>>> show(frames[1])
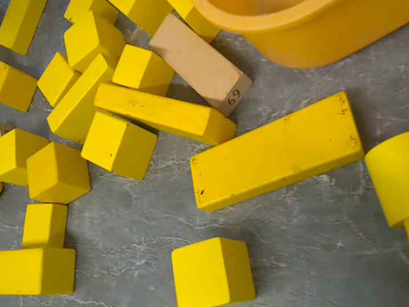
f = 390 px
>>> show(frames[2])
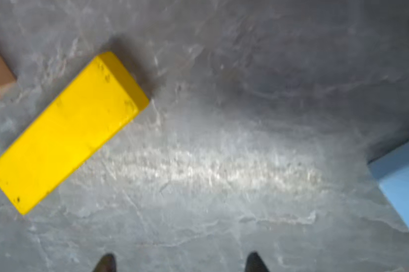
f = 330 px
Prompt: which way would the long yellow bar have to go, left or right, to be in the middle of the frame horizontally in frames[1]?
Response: Left

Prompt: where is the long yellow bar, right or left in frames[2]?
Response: Left

